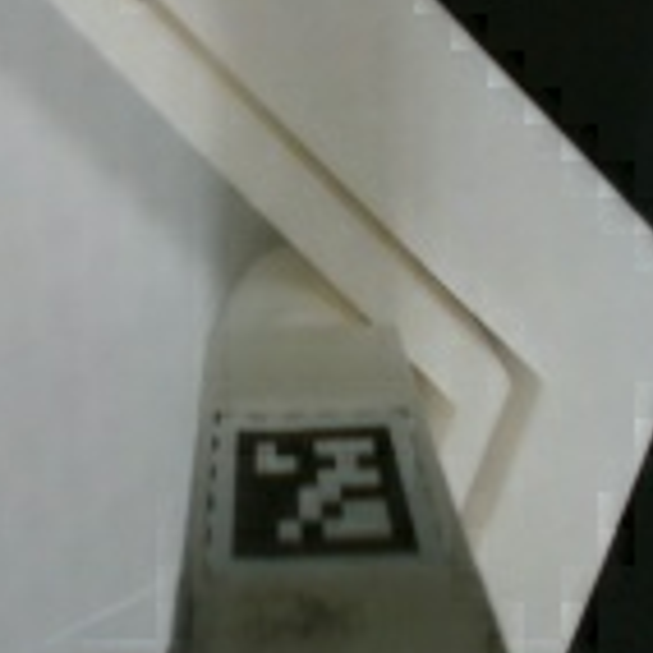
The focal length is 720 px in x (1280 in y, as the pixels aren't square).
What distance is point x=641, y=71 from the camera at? 14.7 centimeters
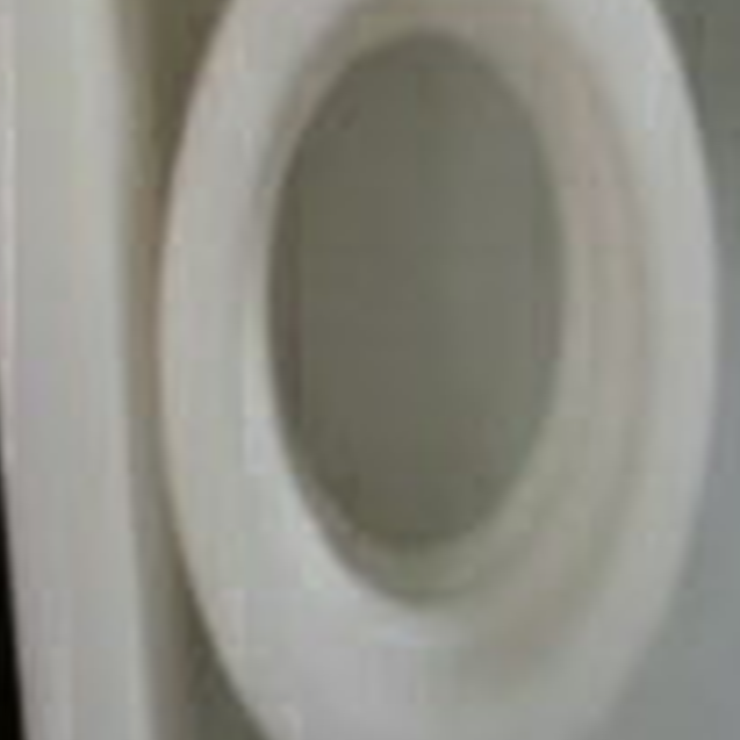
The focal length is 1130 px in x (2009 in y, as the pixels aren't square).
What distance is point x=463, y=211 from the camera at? 9.5 centimeters
